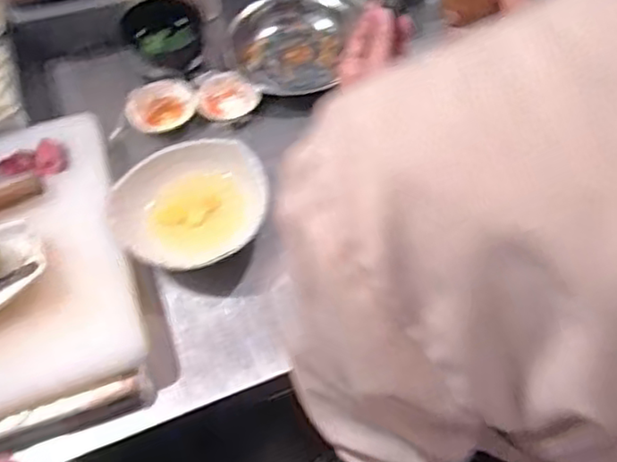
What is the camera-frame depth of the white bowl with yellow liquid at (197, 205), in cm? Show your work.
Opposite edges: (108, 205), (268, 205)
Physical span across the view ≈ 16.6 cm
Apparent span = 268 - 108 = 160 px
Focal length ≈ 640 px
Distance from the camera = focal length · physical span / apparent span = 640 · 16.6 / 160 = 66.4 cm
